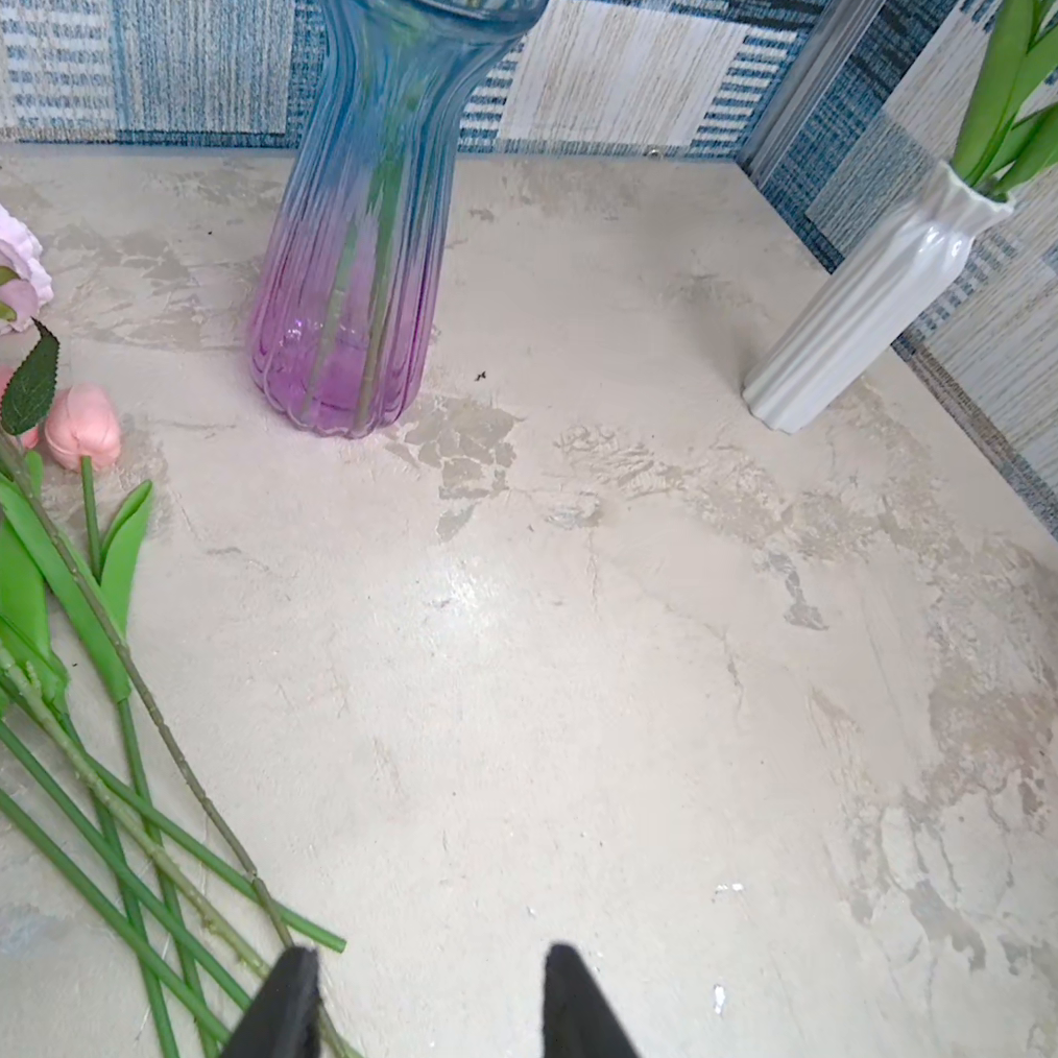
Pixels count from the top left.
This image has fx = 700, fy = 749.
**Question:** Is the width of the white vase shorter than 8 cm?
A: Yes
B: No
**Answer:** A

**Question:** Identify the direction, left or right, in which the white vase must move to be horizontally centred in the picture.
A: left
B: right
**Answer:** A

